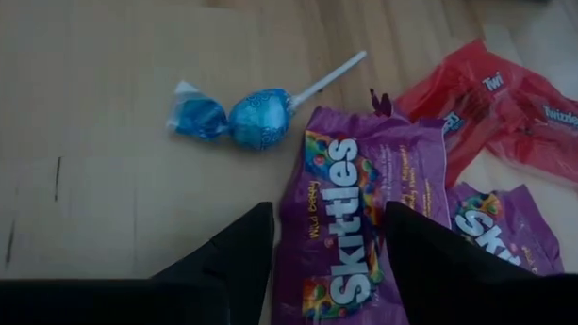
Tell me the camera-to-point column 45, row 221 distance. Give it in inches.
3.6 inches
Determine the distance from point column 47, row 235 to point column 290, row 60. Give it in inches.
4.2 inches
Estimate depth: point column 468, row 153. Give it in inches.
5.3 inches
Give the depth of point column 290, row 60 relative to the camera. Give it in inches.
5.3 inches
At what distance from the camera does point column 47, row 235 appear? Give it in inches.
3.6 inches
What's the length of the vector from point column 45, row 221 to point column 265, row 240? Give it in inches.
2.6 inches
